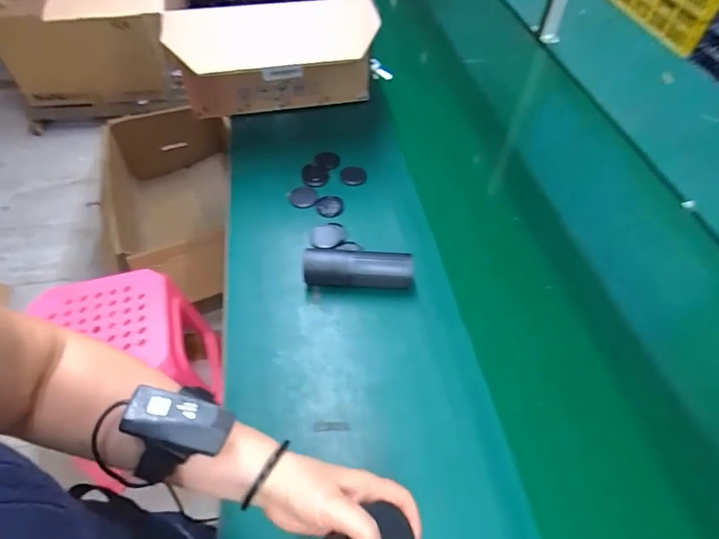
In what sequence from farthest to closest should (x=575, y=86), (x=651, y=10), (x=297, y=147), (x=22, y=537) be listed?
1. (x=651, y=10)
2. (x=575, y=86)
3. (x=297, y=147)
4. (x=22, y=537)

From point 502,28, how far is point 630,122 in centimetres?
49.7

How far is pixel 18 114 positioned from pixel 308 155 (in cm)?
201.5

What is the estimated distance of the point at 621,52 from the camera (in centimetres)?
126.2

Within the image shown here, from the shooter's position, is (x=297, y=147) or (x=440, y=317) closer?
(x=440, y=317)

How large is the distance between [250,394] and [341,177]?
1.436ft

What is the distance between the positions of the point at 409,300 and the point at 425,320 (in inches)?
1.61

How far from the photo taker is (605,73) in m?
1.287

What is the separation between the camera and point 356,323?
0.631 metres

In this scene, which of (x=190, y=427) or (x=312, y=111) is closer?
(x=190, y=427)

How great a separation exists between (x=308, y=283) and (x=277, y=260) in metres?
0.088

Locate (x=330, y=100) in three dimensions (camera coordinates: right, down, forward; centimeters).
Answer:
(-6.6, -38.1, 95.9)

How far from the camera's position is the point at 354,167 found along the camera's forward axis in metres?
0.821

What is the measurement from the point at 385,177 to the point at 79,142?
186.6 cm

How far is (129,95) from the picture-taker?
2067 mm

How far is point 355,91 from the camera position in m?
0.940

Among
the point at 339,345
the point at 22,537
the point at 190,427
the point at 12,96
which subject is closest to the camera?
the point at 22,537

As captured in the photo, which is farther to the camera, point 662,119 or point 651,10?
point 651,10

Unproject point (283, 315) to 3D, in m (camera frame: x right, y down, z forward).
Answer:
(-0.115, 0.070, 0.640)

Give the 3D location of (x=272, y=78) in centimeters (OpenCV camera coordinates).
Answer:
(-18.1, -39.8, 88.6)

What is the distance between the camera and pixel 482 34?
4.514 ft

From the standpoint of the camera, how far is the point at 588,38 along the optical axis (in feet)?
4.287

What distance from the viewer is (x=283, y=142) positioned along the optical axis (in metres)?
0.903
